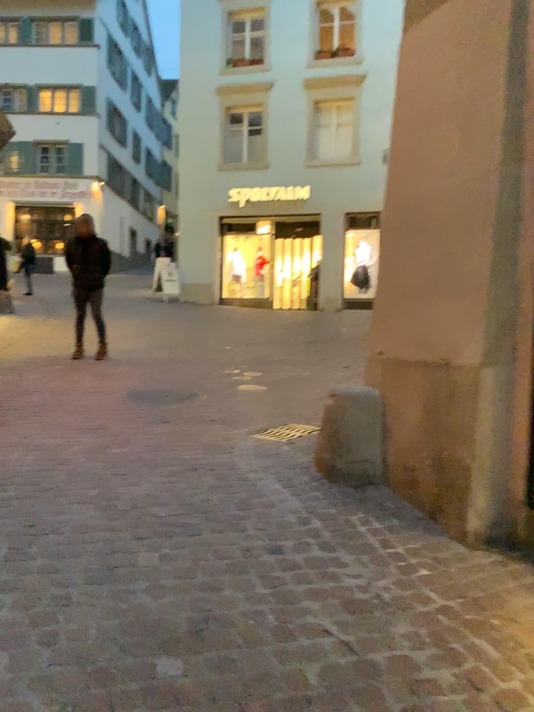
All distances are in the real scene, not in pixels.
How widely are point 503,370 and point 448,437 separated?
1.41ft

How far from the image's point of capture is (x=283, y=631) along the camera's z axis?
1.94 m

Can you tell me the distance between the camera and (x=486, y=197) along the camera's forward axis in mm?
2688

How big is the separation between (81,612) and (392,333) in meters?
2.06

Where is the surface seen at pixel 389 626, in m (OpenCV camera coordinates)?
(0.42, 0.95, 2.02)

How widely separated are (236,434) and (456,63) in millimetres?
2577

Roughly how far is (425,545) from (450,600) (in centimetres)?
41

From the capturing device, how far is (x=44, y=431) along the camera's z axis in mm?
3988

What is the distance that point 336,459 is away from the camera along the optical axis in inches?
129

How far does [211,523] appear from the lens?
2.69 m

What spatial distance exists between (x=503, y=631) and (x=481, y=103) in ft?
7.35

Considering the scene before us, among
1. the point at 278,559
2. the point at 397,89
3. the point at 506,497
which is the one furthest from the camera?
the point at 397,89

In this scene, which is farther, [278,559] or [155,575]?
[278,559]

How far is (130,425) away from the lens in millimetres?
4188

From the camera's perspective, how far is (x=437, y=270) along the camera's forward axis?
9.71 feet

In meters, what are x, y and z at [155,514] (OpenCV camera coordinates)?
(-0.51, 0.77, 2.72)

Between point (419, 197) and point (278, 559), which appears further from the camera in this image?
point (419, 197)

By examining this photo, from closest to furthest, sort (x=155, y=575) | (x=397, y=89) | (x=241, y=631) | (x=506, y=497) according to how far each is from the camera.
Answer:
(x=241, y=631)
(x=155, y=575)
(x=506, y=497)
(x=397, y=89)

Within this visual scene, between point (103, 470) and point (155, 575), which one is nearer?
point (155, 575)

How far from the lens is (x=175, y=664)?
1738 millimetres

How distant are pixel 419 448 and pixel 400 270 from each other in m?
0.96

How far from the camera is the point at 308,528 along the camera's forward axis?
8.82ft

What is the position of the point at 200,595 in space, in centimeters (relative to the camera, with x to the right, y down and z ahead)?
(-23, 88, 211)
